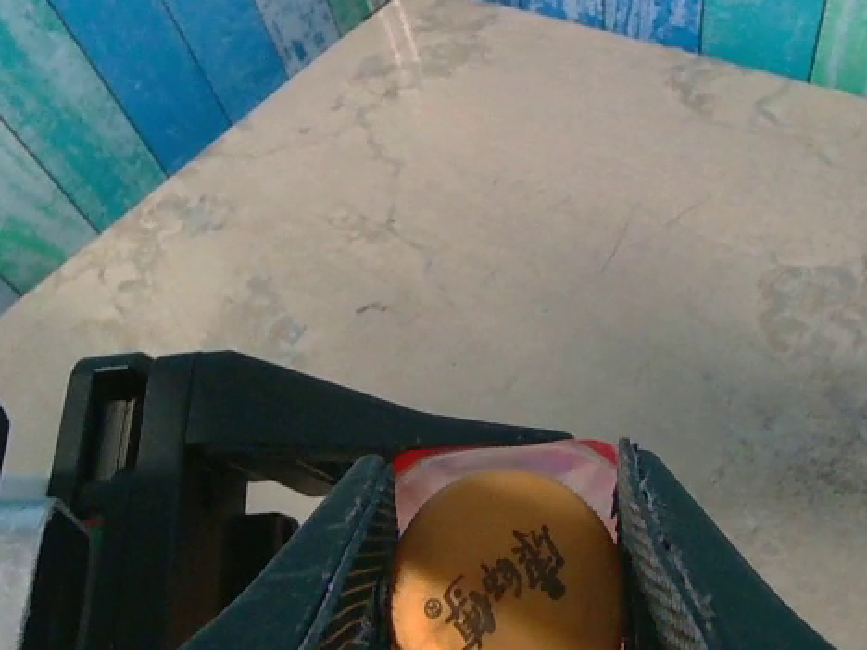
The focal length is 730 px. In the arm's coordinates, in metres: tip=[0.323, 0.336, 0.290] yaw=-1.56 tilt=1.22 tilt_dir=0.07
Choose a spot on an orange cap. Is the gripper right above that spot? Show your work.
Orange cap: pixel (506, 593)
Where the gripper would land: (507, 493)
Gap right in the image ~ 0.002 m
Gap up in the image ~ -0.017 m
Image right, in the arm's axes = (cos(yaw), sin(yaw)) = (cos(-1.56), sin(-1.56)) = (0.011, -1.000)
Image up, in the arm's axes = (-sin(yaw), cos(yaw)) = (1.000, 0.011)
Move = gap right * image right + gap up * image up = 0.002 * (0.011, -1.000) + (-0.017) * (1.000, 0.011) = (-0.017, -0.002) m
New position = tip + move = (0.323, 0.336) + (-0.017, -0.002) = (0.306, 0.334) m
Distance to move = sqrt((-0.017)**2 + (-0.002)**2) = 0.017 m
Lined up (within 0.02 m)? 0.017 < 0.02, so yes
